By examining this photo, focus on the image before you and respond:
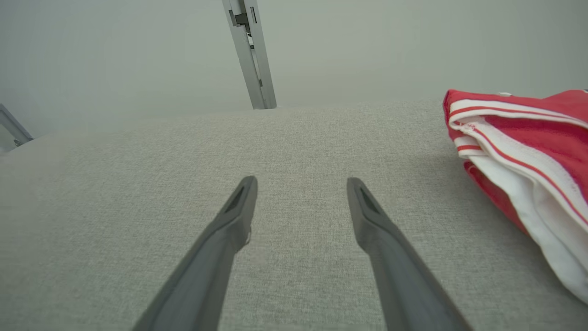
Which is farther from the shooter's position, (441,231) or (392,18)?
(392,18)

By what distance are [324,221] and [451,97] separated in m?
0.140

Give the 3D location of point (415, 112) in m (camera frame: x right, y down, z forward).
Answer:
(0.173, -0.072, 0.317)

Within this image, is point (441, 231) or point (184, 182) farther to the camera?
point (184, 182)

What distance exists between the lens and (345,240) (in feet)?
0.569

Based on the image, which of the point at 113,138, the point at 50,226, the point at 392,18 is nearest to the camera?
the point at 50,226

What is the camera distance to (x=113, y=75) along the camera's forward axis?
2.280 feet

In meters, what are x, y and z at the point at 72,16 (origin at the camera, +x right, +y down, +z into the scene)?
(-0.617, -0.413, 0.596)

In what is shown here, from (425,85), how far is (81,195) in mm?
753

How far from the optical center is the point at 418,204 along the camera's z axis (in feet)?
0.618

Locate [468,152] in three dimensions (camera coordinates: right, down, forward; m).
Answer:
(0.127, -0.008, 0.159)

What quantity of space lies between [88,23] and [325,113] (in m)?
0.744

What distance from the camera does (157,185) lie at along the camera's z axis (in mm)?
258

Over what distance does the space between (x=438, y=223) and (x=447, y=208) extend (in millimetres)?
19

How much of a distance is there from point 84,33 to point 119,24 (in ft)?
0.420

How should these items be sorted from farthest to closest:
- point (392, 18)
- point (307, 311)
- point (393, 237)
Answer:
point (392, 18), point (307, 311), point (393, 237)

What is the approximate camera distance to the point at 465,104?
0.162 m

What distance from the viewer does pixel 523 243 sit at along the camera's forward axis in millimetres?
152

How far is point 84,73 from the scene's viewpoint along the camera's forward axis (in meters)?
0.699

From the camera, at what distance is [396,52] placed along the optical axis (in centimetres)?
57.3

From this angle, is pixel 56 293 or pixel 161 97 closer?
pixel 56 293

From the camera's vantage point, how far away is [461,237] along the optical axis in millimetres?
162

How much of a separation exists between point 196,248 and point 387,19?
2.124 ft
